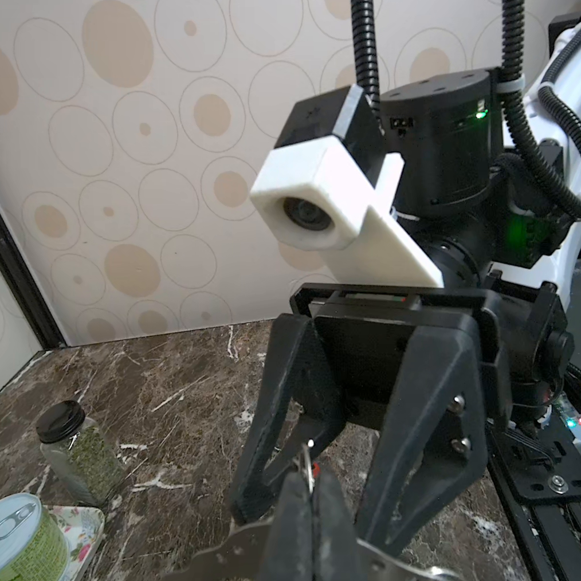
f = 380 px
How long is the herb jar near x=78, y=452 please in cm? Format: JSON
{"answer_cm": 11.3}

